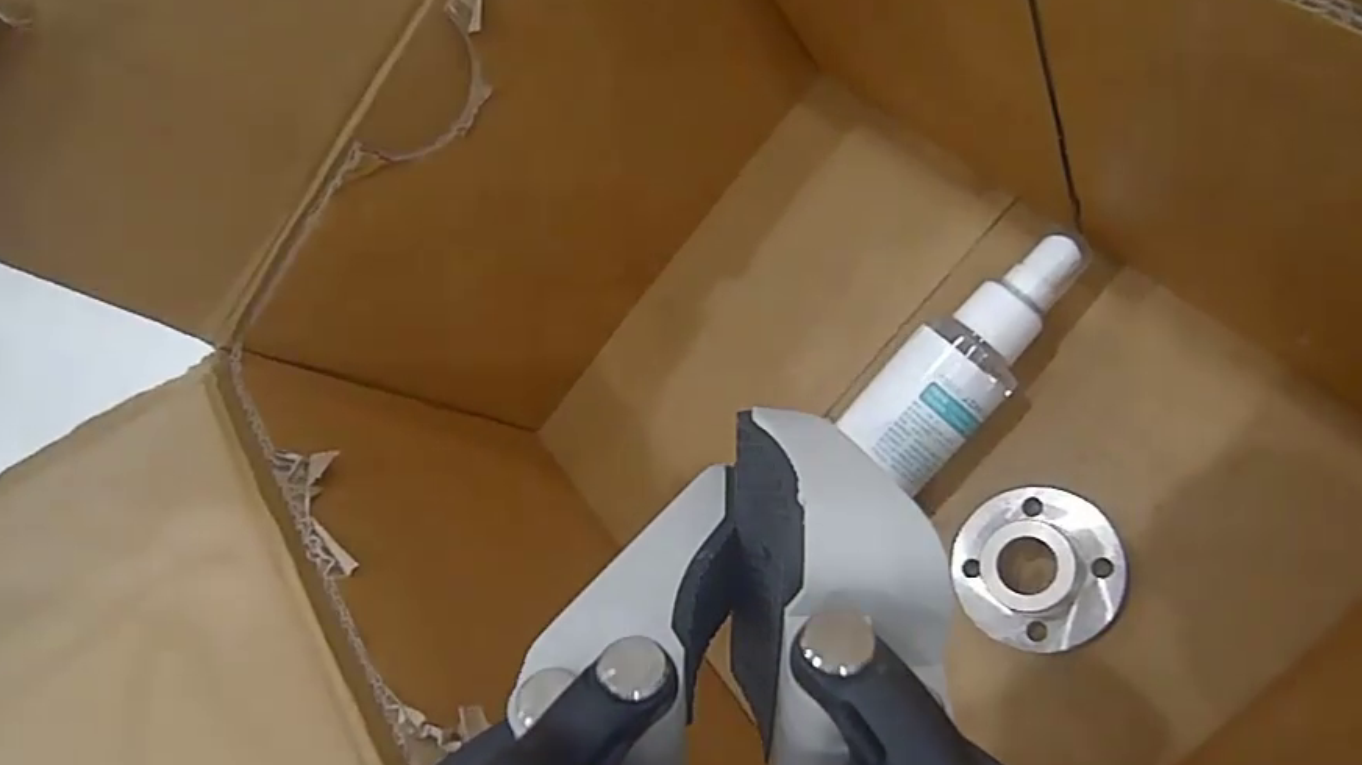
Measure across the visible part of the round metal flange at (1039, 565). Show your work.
True size ≈ 5.6 cm
Opposite edges: (1039, 486), (1039, 651)
Apparent size = 651 - 486 = 165 px
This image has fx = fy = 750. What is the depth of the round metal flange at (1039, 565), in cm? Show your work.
Distance = focal length * true size / apparent size = 750 * 5.6 / 165 = 25.5 cm
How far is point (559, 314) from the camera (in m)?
0.339
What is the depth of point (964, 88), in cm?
23.4
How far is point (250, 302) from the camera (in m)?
0.249
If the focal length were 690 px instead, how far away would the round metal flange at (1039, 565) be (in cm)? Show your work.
Distance = focal length * true size / apparent size = 690 * 5.6 / 165 = 23.4 cm
